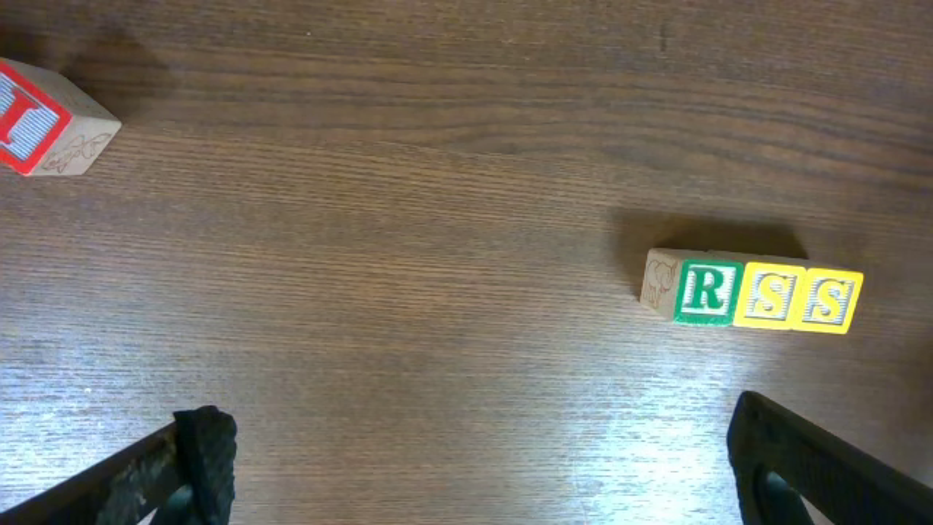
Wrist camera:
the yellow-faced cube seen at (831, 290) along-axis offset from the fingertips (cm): 12.0
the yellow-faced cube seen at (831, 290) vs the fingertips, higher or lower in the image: higher
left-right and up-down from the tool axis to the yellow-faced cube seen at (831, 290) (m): right by 0.170; down by 0.035
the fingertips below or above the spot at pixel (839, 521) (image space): above
